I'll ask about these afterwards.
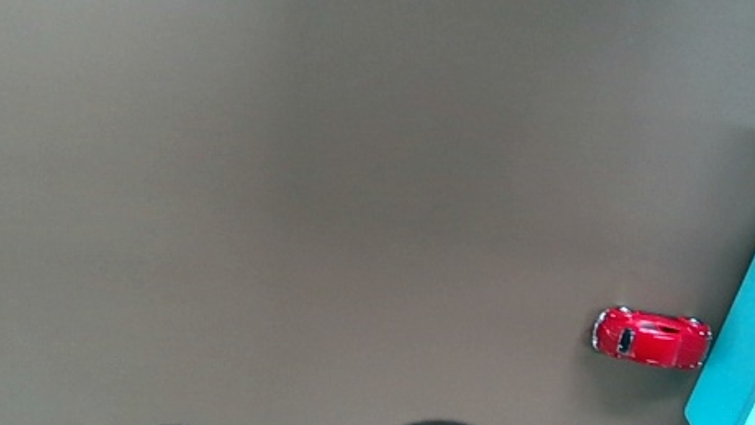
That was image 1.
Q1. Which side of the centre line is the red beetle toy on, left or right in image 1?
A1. right

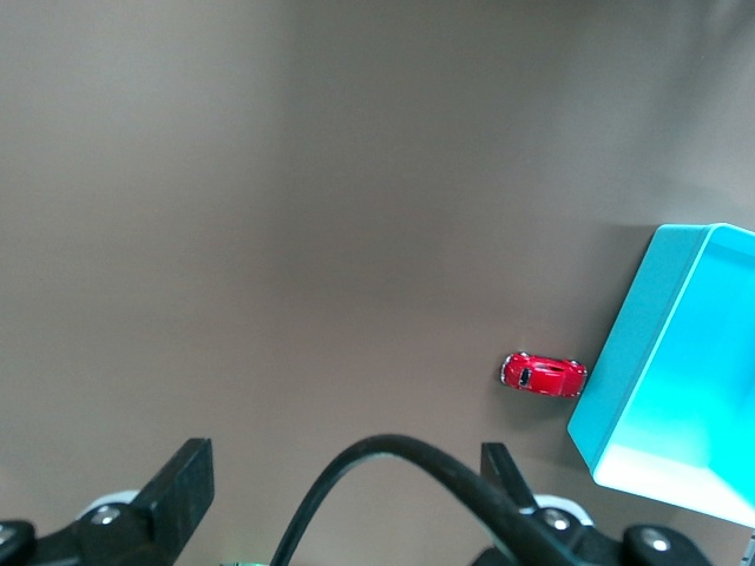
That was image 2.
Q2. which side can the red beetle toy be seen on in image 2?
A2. right

